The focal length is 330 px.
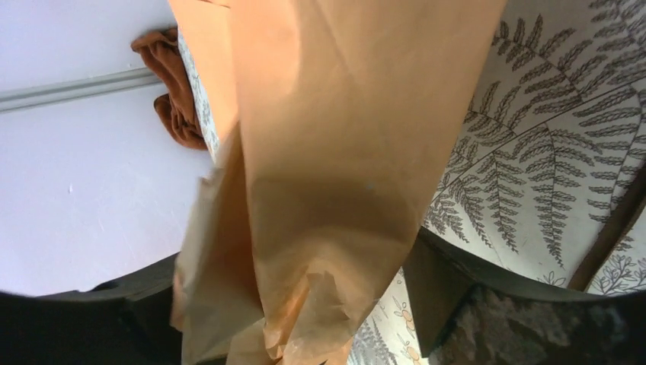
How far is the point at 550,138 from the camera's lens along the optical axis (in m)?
0.12

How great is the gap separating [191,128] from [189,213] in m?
0.19

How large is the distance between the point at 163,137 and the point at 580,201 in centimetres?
78.4

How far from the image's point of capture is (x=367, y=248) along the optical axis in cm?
9.4

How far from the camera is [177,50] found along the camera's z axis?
629 millimetres

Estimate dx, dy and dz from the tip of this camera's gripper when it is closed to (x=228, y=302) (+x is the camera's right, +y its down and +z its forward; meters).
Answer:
(-0.028, 0.016, -0.054)

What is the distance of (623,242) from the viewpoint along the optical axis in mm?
107

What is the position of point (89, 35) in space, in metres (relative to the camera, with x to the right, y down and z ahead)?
(-0.400, -0.256, 0.550)

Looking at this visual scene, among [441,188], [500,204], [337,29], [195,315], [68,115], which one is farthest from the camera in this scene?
[68,115]

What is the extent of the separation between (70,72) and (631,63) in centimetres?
81.1

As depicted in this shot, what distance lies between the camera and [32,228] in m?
0.61

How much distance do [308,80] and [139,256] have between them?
746 millimetres

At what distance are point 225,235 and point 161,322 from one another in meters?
0.02

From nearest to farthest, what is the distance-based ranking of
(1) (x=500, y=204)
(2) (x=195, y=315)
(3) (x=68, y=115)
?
(2) (x=195, y=315)
(1) (x=500, y=204)
(3) (x=68, y=115)

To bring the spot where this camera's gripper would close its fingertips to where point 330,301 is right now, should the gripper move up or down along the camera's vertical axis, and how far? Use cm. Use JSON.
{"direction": "down", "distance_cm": 1.9}

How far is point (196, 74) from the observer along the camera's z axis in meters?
0.58

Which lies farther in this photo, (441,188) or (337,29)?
(441,188)

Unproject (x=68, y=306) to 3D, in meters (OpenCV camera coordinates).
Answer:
(-0.036, 0.017, 0.046)

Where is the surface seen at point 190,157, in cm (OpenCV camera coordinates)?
(-31.3, -6.8, 75.9)

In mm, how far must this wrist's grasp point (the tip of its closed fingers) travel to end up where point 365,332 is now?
213

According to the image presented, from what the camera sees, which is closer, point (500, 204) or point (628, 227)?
point (628, 227)

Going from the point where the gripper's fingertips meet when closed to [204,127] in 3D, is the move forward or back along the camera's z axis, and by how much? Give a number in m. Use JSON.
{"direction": "forward", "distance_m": 0.520}

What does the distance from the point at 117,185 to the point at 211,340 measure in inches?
28.22

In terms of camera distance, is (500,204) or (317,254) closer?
(317,254)

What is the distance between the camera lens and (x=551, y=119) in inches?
4.44

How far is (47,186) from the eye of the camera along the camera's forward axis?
25.01 inches

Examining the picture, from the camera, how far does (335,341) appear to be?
11.6 cm
